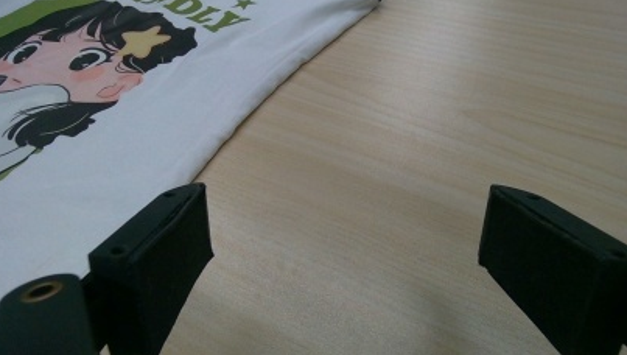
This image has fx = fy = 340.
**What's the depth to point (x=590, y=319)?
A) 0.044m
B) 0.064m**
B) 0.064m

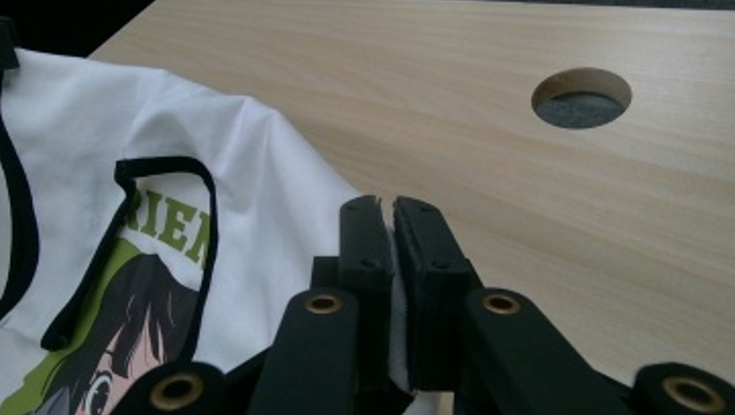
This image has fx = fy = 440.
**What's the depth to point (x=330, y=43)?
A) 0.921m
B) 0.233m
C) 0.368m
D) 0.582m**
C) 0.368m

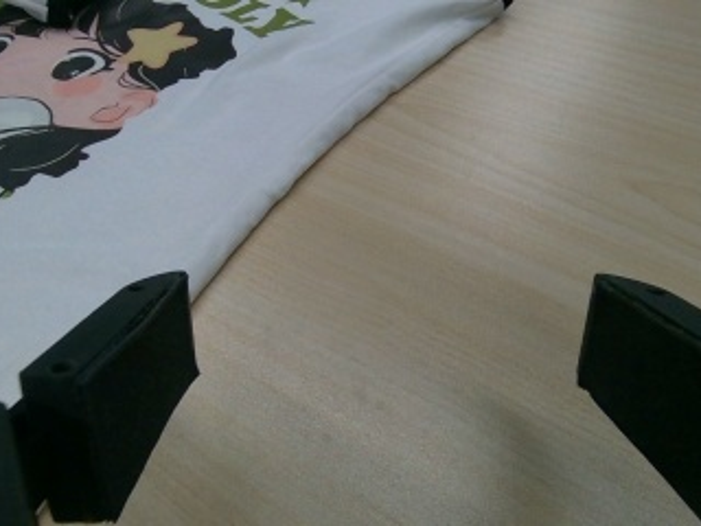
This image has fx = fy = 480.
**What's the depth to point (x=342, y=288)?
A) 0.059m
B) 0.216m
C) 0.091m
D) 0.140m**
D) 0.140m

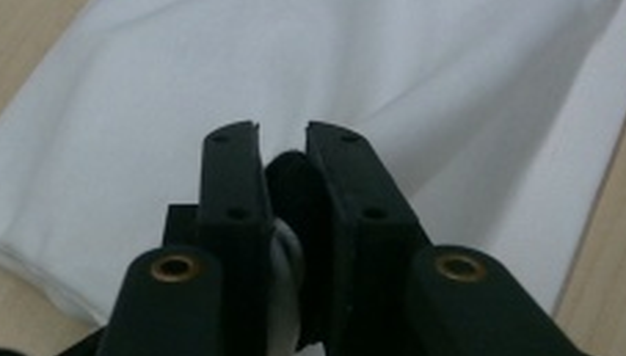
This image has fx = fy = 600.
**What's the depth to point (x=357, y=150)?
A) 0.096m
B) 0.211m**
A) 0.096m

